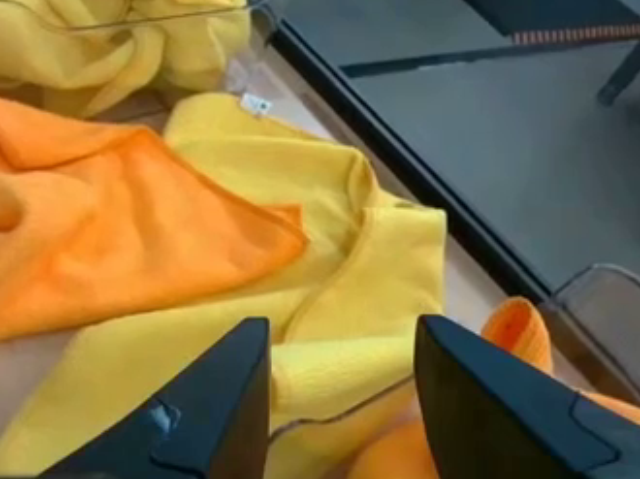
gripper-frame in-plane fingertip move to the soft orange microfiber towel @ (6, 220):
Left: 15 cm; down: 4 cm.
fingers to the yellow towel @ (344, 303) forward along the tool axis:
22 cm.
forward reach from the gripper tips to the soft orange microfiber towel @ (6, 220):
19 cm.
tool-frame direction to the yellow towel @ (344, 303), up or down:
Down.
